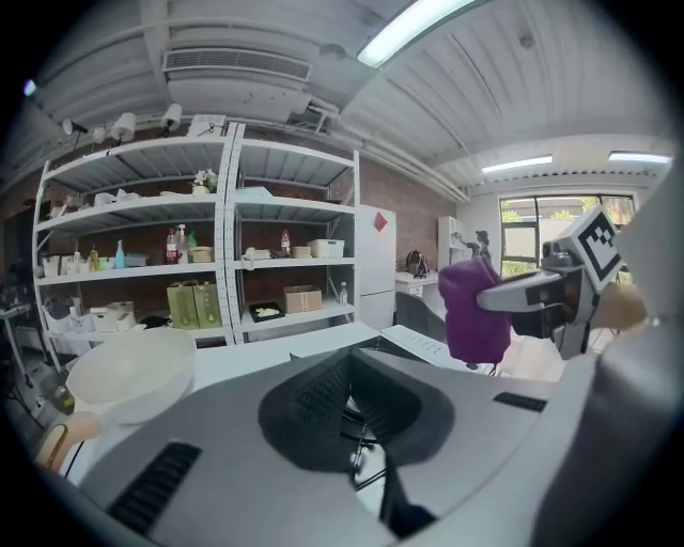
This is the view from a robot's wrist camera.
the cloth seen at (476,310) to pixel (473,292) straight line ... 2.4 cm.
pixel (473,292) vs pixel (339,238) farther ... Pixel (339,238).
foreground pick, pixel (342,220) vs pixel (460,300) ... Pixel (460,300).
